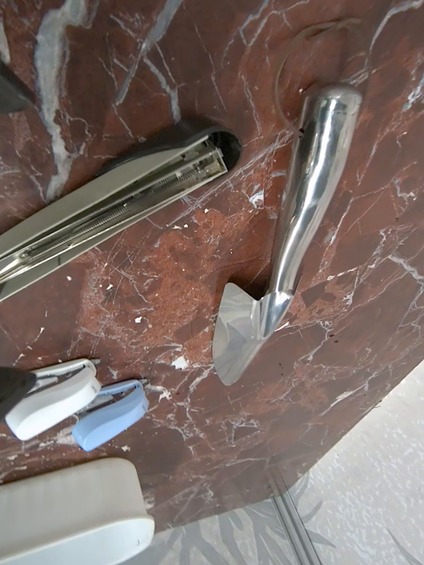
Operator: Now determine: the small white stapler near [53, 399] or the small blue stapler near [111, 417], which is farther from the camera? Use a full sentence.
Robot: Of the small white stapler near [53, 399] and the small blue stapler near [111, 417], the one sitting further away is the small blue stapler.
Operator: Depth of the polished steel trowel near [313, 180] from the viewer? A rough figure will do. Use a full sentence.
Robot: Along the camera's viewing axis, the polished steel trowel near [313, 180] is 17 cm out.
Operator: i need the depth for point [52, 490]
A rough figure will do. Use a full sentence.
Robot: Point [52, 490] has a depth from the camera of 35 cm.
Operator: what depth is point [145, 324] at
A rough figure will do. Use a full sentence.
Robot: The range from the camera to point [145, 324] is 25 cm.
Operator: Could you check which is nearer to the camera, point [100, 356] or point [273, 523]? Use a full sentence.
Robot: Comparing how far point [100, 356] and point [273, 523] are from the camera, the nearer is point [100, 356].
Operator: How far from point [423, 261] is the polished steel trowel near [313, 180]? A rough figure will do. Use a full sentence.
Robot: Going straight from the polished steel trowel near [313, 180] to point [423, 261] covers 21 cm.
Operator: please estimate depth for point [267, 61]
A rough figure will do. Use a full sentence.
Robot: Point [267, 61] has a depth from the camera of 14 cm.
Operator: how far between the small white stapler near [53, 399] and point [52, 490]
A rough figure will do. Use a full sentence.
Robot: The 3D distance between the small white stapler near [53, 399] and point [52, 490] comes to 18 cm.
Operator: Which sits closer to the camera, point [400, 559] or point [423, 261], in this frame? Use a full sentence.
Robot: The nearer to the camera, of point [400, 559] and point [423, 261], is point [423, 261].
